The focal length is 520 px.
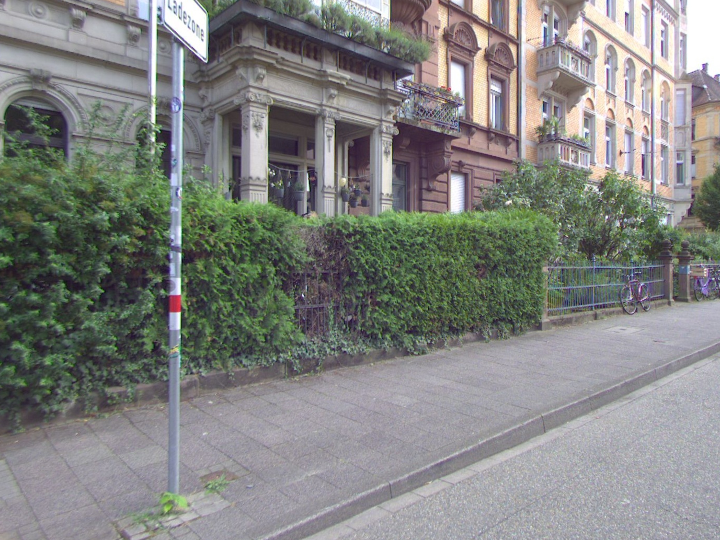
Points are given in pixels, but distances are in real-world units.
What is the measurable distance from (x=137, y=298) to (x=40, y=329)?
0.77 meters

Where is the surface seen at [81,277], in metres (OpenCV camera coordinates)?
(-2.37, 0.06, 4.58)

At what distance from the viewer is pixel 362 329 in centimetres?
702

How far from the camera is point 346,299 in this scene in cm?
674

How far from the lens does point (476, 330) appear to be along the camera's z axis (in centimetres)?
843

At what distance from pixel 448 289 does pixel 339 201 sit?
6.44 metres

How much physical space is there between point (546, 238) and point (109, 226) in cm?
733

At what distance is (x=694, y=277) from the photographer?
1626cm

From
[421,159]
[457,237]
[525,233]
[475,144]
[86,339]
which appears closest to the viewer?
[86,339]

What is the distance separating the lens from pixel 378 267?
6941 millimetres

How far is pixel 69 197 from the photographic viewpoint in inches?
170

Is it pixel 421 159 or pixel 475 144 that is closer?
pixel 421 159

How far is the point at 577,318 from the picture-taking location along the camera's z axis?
10724 mm

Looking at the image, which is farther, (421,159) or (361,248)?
(421,159)

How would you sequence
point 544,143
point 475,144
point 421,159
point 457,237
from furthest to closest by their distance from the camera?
point 544,143, point 475,144, point 421,159, point 457,237

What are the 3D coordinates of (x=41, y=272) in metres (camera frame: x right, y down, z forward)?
(-2.59, 0.01, 4.38)

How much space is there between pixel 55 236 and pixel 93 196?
519mm

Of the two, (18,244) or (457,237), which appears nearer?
(18,244)

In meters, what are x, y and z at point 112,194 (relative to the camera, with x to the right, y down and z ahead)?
(-2.08, -0.61, 4.47)

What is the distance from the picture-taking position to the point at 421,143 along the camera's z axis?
16.3 metres

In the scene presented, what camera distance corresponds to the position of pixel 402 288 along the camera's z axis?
723 cm

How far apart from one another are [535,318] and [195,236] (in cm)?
662

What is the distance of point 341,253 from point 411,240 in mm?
1169
